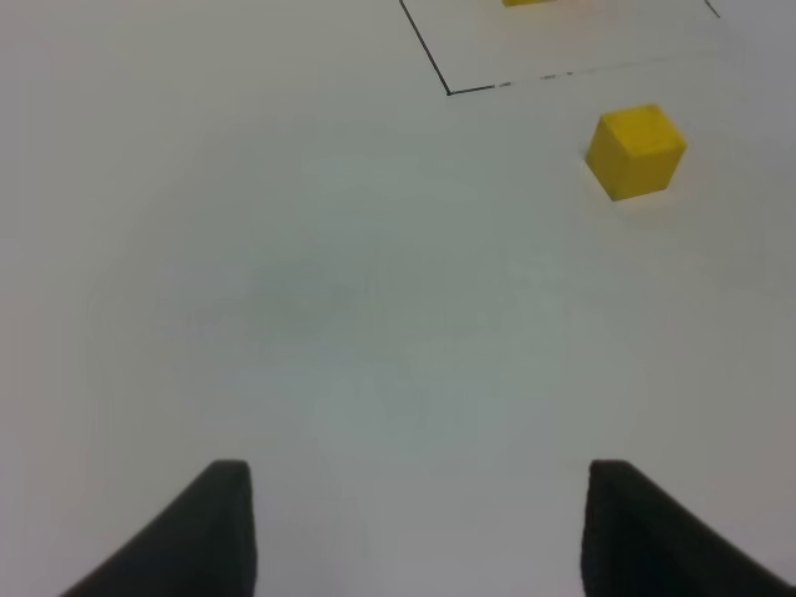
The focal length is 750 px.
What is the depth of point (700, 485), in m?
0.356
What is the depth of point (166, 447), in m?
0.357
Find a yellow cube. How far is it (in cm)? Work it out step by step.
Position in the image: (637, 149)
Endpoints: (586, 162), (684, 140)
Apparent size = sqrt((684 - 586)**2 + (162 - 140)**2) = 100 px
Physical size ~ 6.0 cm
Distance from the camera = focal length * physical size / apparent size = 750 * 6.0 / 100 = 45.0 cm
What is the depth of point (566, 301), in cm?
42.2
